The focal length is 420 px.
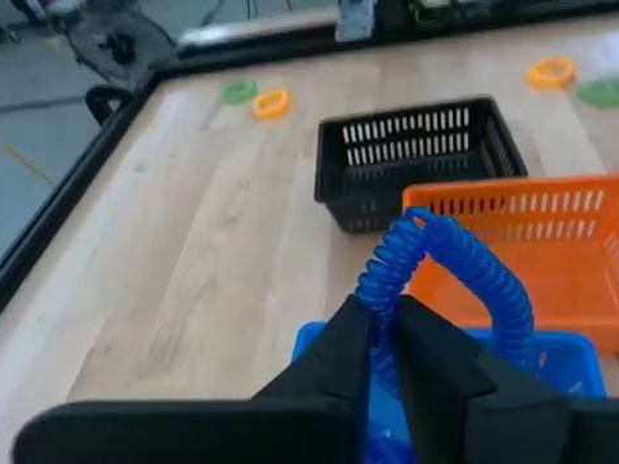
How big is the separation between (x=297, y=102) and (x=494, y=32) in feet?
0.912

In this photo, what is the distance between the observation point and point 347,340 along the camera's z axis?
3.04 inches

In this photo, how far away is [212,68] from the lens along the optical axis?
635 mm

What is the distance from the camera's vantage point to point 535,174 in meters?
0.355

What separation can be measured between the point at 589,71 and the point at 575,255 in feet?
0.870

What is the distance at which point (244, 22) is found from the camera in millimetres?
733

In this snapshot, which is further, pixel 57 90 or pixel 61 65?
pixel 61 65

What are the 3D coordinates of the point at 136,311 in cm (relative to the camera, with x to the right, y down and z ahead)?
(-14.4, 6.6, 35.7)

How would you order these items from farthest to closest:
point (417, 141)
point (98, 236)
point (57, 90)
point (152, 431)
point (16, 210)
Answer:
1. point (57, 90)
2. point (16, 210)
3. point (98, 236)
4. point (417, 141)
5. point (152, 431)

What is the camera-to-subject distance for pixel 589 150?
358mm

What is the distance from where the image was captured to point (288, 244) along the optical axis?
368 mm

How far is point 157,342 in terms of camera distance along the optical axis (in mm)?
330

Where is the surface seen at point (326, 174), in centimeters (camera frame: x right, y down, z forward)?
(1.5, -4.9, 35.7)

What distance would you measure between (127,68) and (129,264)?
2.369 meters

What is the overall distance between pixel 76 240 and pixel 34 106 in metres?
3.069

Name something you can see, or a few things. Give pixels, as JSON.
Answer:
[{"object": "blue spring keychain", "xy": [444, 263]}]

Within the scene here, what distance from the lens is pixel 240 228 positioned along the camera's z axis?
1.296ft

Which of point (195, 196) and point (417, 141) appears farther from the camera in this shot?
point (195, 196)
